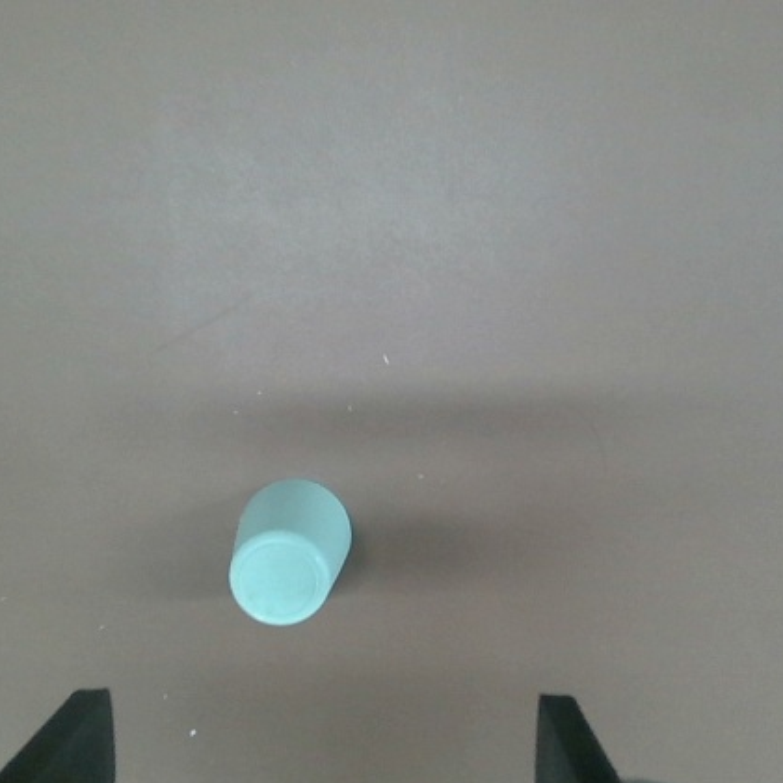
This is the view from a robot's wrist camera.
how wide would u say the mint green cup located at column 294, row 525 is 0.063 m
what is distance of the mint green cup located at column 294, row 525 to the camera Around 0.410 m.
